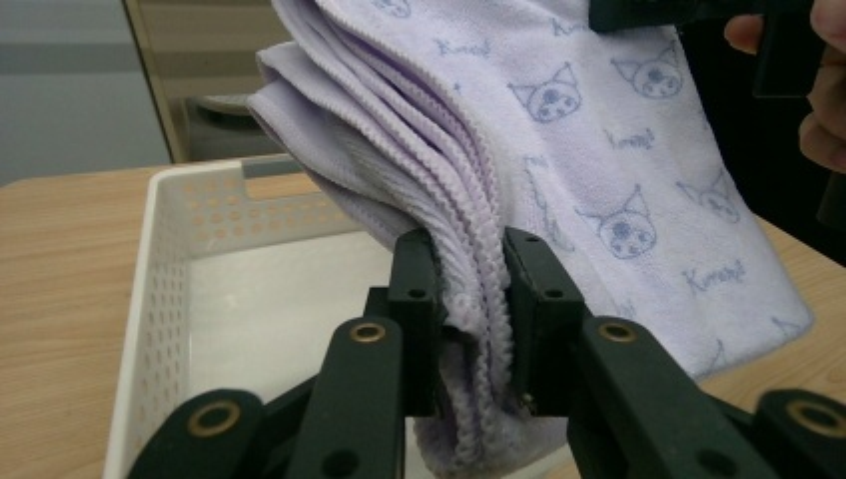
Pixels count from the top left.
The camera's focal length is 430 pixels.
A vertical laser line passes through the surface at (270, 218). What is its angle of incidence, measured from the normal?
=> Approximately 84°.
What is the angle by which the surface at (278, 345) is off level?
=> Approximately 1°.
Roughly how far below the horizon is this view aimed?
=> Approximately 38°.
